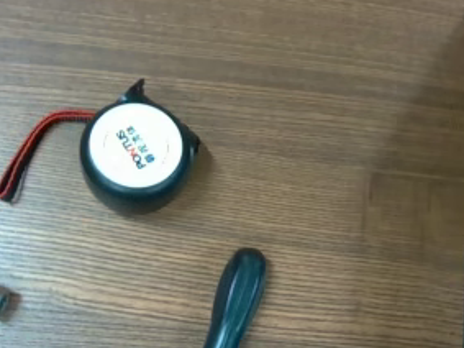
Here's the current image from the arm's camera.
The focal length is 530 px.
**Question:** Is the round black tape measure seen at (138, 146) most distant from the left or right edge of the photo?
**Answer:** Right

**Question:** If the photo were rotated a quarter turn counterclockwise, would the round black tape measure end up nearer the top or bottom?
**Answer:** Bottom

